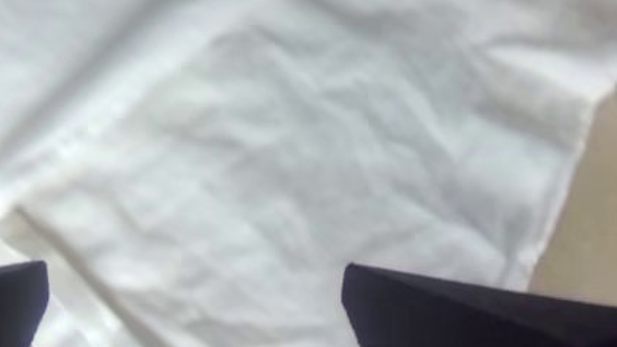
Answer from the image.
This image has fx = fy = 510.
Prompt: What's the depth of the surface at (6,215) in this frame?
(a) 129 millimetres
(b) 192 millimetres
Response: (b)

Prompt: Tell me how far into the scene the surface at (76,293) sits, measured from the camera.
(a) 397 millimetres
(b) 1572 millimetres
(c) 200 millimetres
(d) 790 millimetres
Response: (c)

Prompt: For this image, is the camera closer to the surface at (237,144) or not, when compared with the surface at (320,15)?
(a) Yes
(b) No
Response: (a)

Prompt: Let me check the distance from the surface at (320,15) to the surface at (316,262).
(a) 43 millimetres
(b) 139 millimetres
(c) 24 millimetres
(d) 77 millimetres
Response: (b)

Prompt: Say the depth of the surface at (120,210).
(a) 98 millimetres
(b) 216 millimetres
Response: (b)

